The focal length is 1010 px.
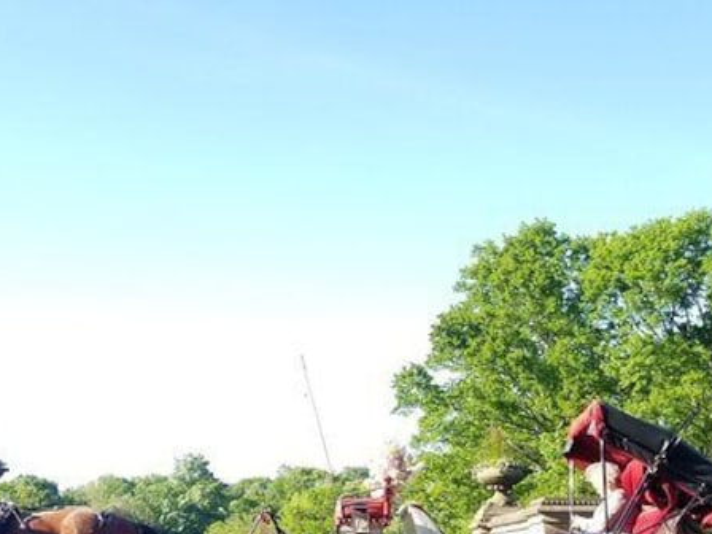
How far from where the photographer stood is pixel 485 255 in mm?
40461

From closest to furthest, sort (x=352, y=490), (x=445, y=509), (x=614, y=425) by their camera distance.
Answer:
(x=614, y=425)
(x=352, y=490)
(x=445, y=509)

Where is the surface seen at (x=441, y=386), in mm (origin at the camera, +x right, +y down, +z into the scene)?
(3231, 4624, 39041)

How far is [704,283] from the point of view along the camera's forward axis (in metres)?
37.7

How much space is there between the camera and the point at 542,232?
40.4m

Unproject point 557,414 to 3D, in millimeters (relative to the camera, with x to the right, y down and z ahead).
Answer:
(7031, 5196, 36146)

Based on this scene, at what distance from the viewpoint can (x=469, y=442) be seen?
36681mm

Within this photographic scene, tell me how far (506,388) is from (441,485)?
453 cm

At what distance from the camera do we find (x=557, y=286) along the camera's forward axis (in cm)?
3909

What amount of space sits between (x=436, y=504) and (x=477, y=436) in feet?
10.1

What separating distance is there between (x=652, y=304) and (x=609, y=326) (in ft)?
6.42

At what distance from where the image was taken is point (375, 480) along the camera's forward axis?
26.7ft

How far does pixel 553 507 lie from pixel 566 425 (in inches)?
698

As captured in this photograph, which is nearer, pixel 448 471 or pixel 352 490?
pixel 352 490

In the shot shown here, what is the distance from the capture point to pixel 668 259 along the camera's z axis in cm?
3732

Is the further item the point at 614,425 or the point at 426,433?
the point at 426,433

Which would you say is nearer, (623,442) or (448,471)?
(623,442)

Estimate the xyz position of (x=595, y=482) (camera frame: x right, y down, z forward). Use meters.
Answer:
(2.05, 1.86, 8.87)

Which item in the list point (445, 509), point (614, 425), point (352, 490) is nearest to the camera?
point (614, 425)

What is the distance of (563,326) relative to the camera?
37.5 metres

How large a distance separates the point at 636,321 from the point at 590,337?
170 cm

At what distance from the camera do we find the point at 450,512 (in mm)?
34719

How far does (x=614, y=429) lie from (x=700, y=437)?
2835 cm
